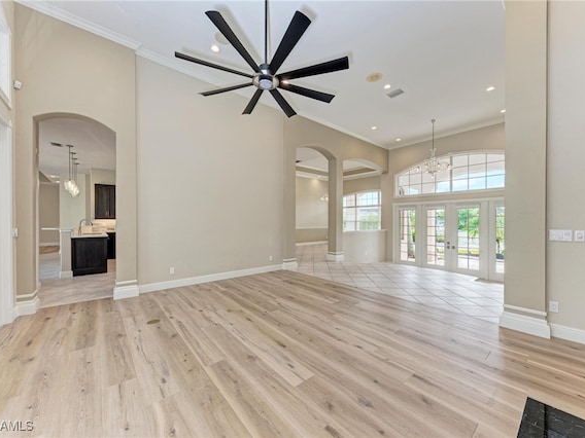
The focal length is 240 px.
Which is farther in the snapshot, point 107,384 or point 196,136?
point 196,136

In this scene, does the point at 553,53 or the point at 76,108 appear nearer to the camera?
the point at 553,53

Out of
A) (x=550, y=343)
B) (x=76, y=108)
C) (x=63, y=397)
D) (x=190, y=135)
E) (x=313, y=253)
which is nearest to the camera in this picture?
(x=63, y=397)

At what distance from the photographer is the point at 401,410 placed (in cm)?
162

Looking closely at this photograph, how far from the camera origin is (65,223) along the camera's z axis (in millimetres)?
9025

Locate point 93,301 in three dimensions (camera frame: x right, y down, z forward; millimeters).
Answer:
(-3049, 1268, 3695)

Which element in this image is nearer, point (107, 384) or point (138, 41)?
point (107, 384)

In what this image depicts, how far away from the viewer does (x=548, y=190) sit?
2664mm

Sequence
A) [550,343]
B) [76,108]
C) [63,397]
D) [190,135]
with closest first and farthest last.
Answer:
[63,397] → [550,343] → [76,108] → [190,135]

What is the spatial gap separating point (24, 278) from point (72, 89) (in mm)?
2658

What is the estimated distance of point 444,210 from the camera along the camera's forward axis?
7352 mm

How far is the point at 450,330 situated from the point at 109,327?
3.96m

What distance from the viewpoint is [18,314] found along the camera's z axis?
3.08 m

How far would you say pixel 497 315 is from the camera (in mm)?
3264

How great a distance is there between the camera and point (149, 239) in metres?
4.13

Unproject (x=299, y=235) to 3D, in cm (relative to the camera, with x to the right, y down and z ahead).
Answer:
(33, 81, 1164)

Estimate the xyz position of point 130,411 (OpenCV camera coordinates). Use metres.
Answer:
(-1.07, 1.27, 1.59)

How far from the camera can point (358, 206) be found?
11589 millimetres

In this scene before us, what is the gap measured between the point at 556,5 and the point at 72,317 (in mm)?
6722

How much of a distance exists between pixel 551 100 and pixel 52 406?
5230 mm

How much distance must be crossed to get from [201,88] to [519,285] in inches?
227

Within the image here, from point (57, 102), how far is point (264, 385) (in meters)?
4.45

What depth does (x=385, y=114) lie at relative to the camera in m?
6.12
